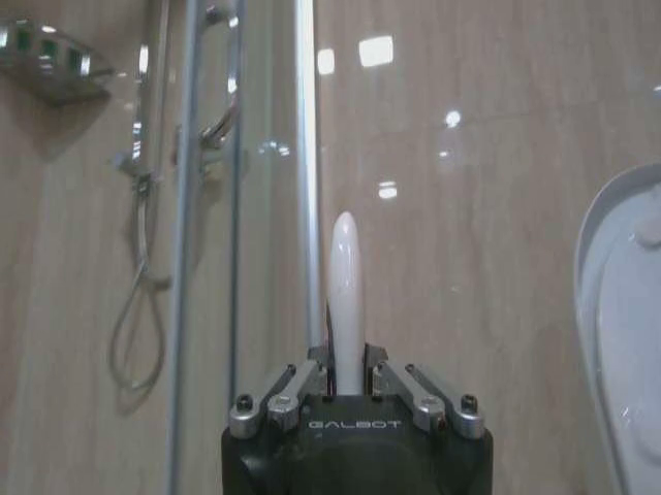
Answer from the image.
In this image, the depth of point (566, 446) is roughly 55.4 cm.
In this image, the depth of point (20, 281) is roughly 79.2 cm.
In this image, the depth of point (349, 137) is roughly 75.4 cm.
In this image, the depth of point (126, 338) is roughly 75.2 cm.
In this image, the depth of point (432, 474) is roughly 10.9 cm.
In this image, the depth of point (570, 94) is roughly 68.0 cm.
